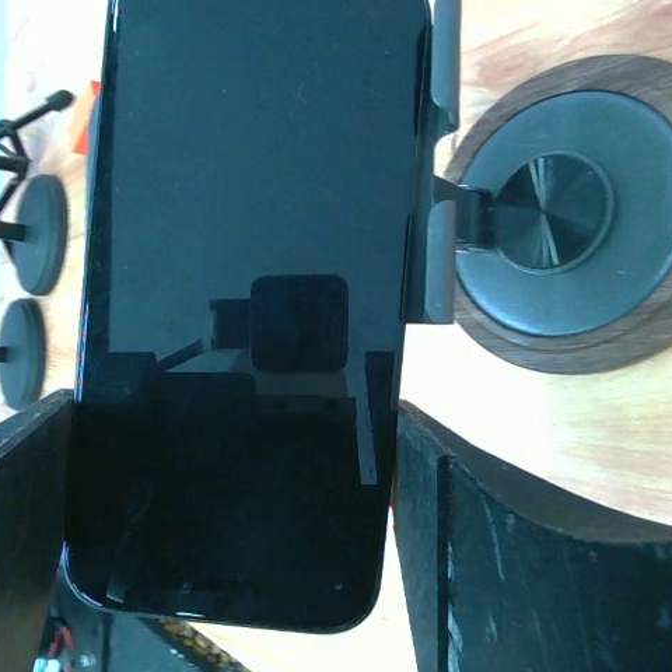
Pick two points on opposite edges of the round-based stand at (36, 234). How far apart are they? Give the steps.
Actual span ≈ 10.7 cm
Endpoints: (31, 293), (43, 176)
Span in pixels = sqrt((43 - 31)^2 + (293 - 176)^2) = 118 px
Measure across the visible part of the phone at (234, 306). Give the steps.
Actual span ≈ 6.8 cm
Endpoints: (83, 296), (401, 318)
Span in pixels = sqrt((401 - 83)^2 + (318 - 296)^2) = 319 px
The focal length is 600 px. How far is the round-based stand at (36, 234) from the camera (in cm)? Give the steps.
Depth = focal length * actual span / span in pixels = 600 * 10.7 / 118 = 54.4 cm
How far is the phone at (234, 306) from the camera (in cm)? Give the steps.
Depth = focal length * actual span / span in pixels = 600 * 6.8 / 319 = 12.8 cm
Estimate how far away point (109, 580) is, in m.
0.13
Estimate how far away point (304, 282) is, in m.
0.13
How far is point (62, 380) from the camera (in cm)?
52.6
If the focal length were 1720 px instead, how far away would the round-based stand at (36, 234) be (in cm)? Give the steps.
Depth = focal length * actual span / span in pixels = 1720 * 10.7 / 118 = 156.0 cm
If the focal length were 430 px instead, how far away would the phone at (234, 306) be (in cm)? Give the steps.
Depth = focal length * actual span / span in pixels = 430 * 6.8 / 319 = 9.2 cm
